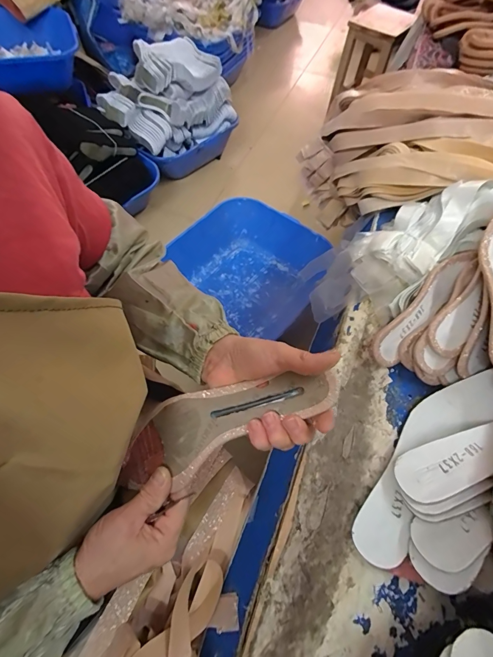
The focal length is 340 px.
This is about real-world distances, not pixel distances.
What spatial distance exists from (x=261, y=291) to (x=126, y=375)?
3.514 feet

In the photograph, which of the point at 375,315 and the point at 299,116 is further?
the point at 299,116

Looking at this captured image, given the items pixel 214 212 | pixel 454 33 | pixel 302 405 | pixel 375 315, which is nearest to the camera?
pixel 302 405

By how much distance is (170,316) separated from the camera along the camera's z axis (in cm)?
35.0

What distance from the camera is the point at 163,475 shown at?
0.990 ft

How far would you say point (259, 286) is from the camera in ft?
4.346

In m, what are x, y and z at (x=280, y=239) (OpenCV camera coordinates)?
(0.134, -0.349, 1.334)

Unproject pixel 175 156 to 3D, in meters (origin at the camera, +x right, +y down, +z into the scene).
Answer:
(-0.310, -0.753, 1.482)

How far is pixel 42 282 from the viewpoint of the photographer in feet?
0.773

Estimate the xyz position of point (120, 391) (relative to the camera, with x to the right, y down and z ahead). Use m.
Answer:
(-0.096, 0.048, 0.258)

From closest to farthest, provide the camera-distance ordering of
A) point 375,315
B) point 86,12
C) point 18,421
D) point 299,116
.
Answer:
point 18,421 < point 375,315 < point 86,12 < point 299,116

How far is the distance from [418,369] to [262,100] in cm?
235.6

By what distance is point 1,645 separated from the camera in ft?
0.757

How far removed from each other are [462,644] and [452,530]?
0.084m

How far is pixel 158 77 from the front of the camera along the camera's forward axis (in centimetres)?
132.0

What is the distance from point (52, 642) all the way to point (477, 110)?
2.615 ft

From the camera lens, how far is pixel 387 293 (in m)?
0.464

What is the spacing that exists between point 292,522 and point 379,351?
214 mm

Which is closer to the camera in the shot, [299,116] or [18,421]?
[18,421]

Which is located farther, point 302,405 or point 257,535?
point 257,535

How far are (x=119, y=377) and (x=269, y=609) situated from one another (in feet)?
0.799

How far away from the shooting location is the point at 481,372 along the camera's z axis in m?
0.384

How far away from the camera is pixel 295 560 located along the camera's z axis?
0.318 metres
